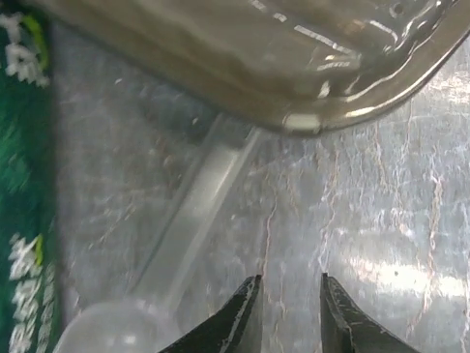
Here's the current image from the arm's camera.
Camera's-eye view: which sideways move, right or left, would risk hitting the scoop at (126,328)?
left
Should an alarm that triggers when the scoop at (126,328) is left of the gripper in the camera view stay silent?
no
